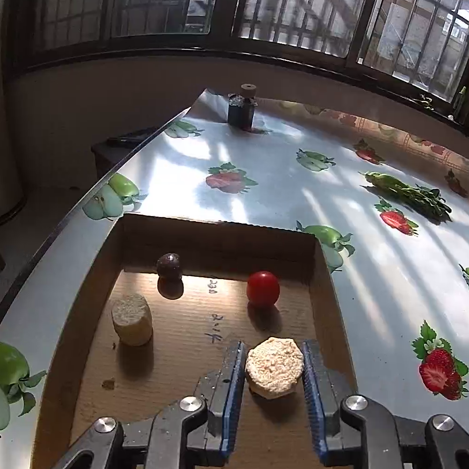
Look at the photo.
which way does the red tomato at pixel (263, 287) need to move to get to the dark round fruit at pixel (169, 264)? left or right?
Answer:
Left
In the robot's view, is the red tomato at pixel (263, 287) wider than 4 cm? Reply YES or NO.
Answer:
NO
